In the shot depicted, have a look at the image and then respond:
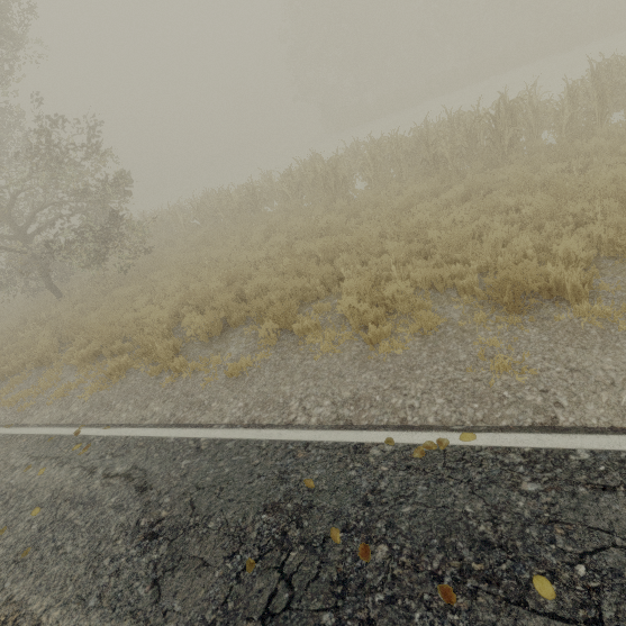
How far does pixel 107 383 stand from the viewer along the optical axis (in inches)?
318

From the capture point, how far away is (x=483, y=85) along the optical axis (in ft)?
91.9

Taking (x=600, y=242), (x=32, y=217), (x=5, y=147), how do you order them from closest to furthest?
(x=600, y=242)
(x=32, y=217)
(x=5, y=147)

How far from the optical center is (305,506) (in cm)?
373

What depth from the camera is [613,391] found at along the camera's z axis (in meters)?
3.83

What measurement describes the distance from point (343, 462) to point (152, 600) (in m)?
2.23

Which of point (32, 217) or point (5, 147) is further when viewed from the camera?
point (5, 147)

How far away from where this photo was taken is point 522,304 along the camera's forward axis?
16.8ft

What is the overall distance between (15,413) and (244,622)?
8618mm

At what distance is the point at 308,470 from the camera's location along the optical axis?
4100 mm

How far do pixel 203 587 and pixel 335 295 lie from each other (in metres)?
5.66

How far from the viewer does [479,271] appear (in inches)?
261

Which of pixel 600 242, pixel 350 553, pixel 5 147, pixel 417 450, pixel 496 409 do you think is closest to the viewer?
pixel 350 553

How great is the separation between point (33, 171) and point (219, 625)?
16.4m

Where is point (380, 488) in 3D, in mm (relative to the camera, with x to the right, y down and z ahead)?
(656, 1723, 3632)

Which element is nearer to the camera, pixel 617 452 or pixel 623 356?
pixel 617 452

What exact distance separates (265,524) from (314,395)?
196cm

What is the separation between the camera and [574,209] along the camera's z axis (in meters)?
6.73

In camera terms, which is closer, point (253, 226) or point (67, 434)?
point (67, 434)

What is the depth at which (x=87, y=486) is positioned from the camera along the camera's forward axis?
202 inches

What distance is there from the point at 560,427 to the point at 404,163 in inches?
450

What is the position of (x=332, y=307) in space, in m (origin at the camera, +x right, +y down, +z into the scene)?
(0.38, -0.12, 7.36)
